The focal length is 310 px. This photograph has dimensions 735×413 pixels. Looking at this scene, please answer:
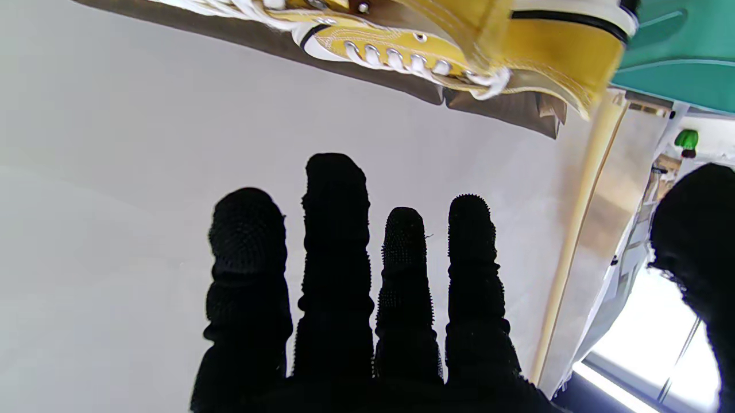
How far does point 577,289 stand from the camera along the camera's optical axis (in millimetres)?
951

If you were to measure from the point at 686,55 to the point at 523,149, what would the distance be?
1.105ft

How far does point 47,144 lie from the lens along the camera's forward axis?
209 mm

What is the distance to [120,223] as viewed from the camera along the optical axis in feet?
0.81

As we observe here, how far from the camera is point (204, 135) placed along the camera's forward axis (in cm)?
27.0

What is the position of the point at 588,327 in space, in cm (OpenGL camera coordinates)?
(73.8, -43.1, -108.0)

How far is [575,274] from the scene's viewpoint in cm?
93.1

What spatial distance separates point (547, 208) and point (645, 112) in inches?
15.39

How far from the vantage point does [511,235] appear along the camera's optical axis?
0.68 m

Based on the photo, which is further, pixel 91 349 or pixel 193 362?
pixel 193 362

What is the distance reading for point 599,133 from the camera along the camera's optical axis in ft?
2.76

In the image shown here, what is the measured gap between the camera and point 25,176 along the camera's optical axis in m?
0.20

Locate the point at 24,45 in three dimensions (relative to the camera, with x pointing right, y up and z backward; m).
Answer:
(-0.220, 0.099, -0.192)

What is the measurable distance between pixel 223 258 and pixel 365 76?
12.16 inches

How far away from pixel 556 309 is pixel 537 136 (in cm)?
62.1

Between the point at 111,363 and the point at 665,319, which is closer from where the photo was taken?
the point at 111,363

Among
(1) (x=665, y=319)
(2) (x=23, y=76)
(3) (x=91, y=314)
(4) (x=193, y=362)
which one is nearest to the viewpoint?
(2) (x=23, y=76)
